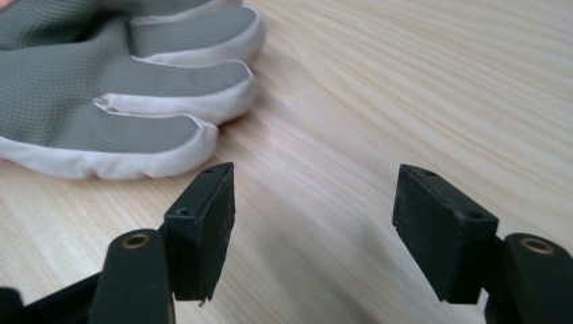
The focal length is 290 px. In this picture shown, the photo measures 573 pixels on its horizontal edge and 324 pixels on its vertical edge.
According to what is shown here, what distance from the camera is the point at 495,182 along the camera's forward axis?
0.430ft

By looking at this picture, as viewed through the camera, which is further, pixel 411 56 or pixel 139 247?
pixel 411 56

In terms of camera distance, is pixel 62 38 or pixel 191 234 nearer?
pixel 191 234

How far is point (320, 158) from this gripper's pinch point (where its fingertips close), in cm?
3.0

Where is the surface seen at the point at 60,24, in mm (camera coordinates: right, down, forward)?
(-100, -61, 129)

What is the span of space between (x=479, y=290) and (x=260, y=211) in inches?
3.29

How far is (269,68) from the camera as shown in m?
0.167

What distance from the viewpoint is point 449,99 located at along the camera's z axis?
15.3 cm

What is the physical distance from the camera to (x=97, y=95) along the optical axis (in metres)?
0.128

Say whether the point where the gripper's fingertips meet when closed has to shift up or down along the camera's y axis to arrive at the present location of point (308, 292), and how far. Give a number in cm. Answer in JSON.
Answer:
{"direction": "down", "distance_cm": 4.4}

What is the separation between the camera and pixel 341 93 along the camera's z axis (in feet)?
0.516

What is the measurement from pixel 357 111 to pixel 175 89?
0.089 metres

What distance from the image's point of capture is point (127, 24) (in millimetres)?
144

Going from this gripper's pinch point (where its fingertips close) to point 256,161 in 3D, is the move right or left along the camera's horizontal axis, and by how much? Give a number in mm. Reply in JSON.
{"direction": "left", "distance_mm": 23}

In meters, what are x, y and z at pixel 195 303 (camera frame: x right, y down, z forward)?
(-0.034, 0.053, 0.110)

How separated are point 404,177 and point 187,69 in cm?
10.5

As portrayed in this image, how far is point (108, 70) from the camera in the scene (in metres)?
0.131

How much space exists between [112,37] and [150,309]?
134 mm

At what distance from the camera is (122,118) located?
0.125 meters

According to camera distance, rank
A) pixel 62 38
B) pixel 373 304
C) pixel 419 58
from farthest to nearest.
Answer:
1. pixel 419 58
2. pixel 62 38
3. pixel 373 304

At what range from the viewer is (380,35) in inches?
6.92

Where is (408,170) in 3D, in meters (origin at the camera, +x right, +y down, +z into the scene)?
(0.037, 0.003, 0.089)

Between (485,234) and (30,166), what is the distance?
0.541 feet

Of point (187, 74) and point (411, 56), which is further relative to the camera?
point (411, 56)

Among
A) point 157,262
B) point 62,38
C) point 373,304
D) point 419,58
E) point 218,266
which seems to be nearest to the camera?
point 157,262

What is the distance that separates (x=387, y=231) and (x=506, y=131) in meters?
0.081

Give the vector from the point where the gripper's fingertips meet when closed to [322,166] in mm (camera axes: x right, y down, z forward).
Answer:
(8, -4, 26)
